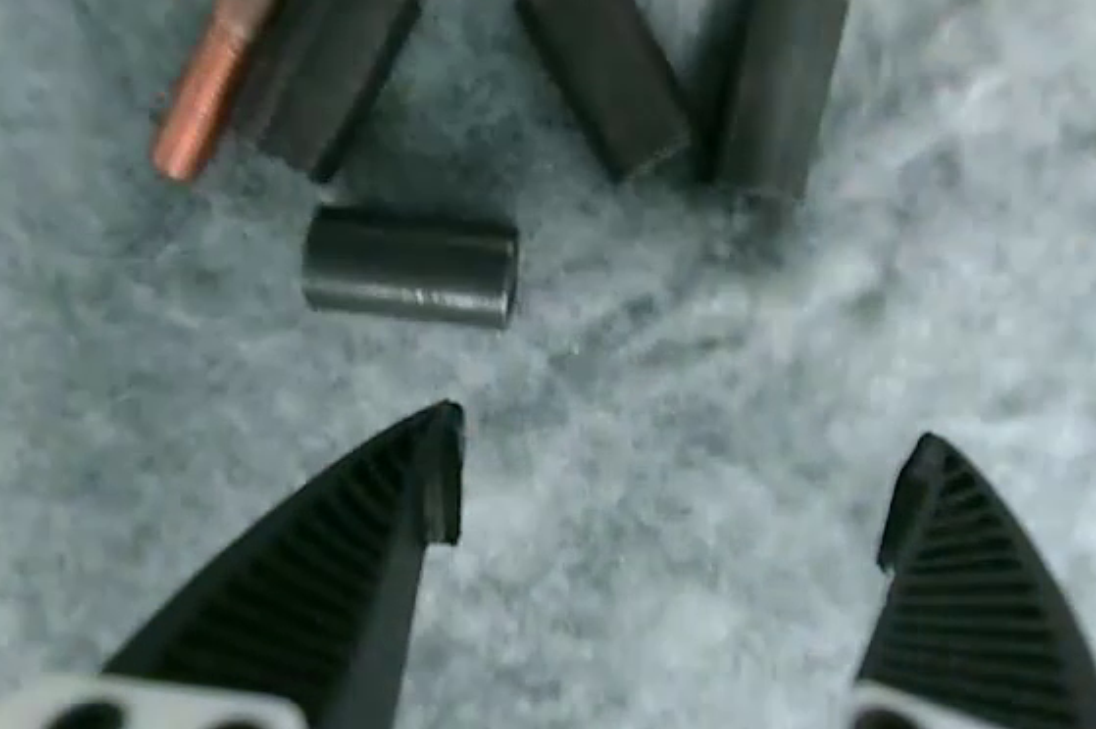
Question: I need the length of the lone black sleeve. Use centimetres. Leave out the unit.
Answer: 3.5

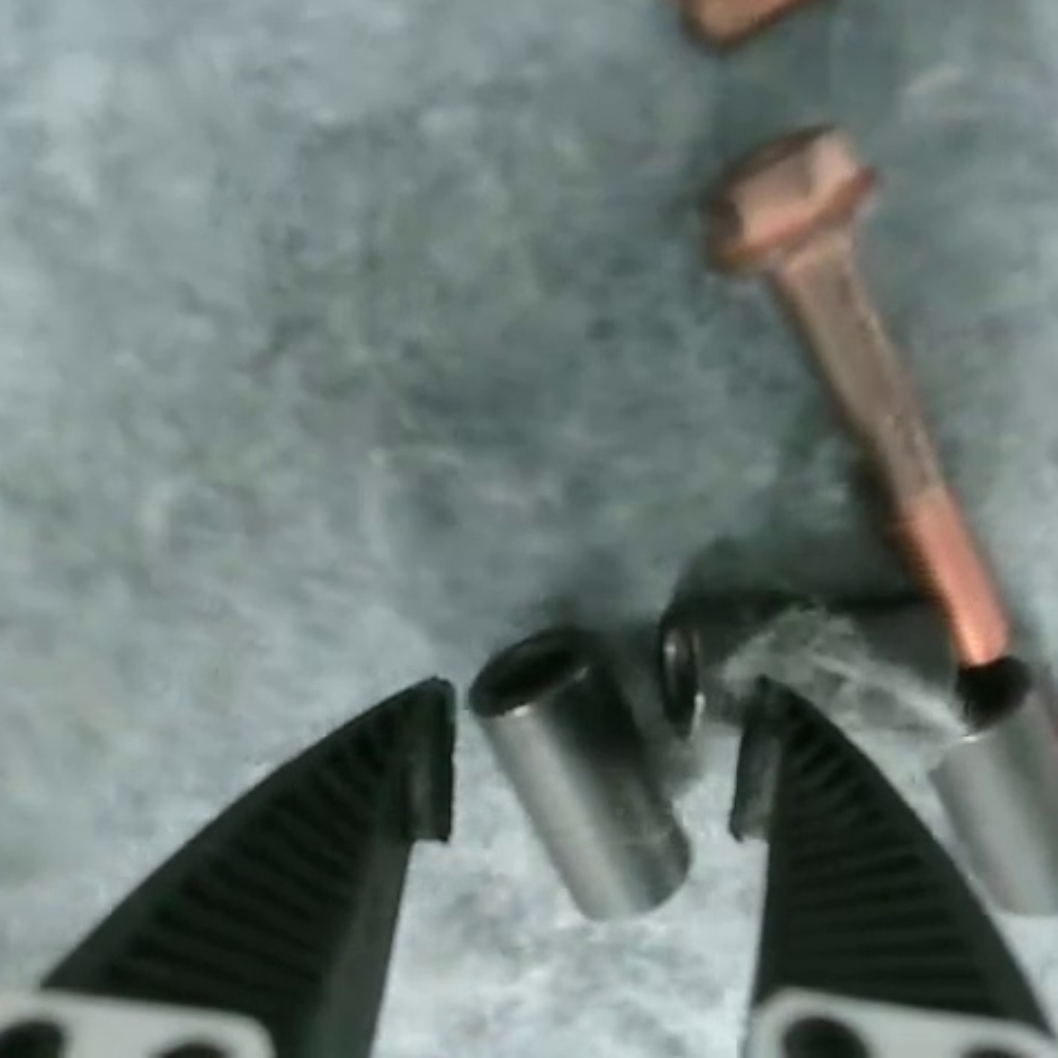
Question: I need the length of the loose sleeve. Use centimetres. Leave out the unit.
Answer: 3.9

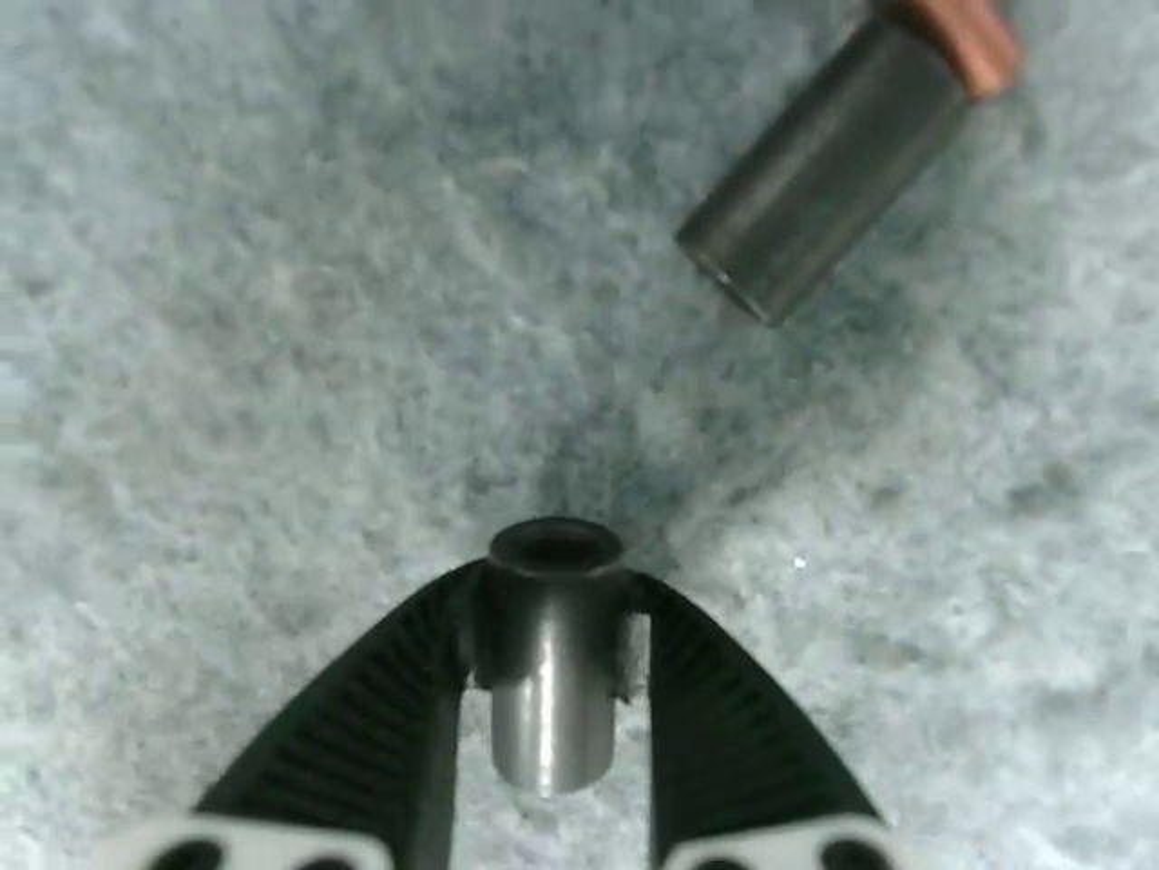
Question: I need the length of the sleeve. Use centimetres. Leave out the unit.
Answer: 3.7

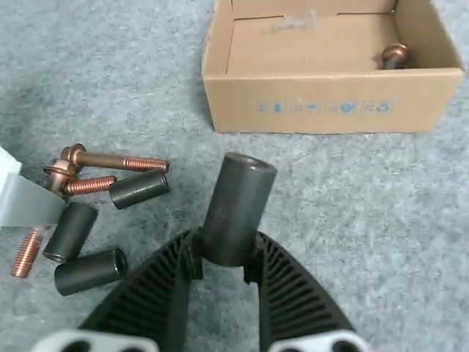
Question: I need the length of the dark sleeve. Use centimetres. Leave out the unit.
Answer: 3.8

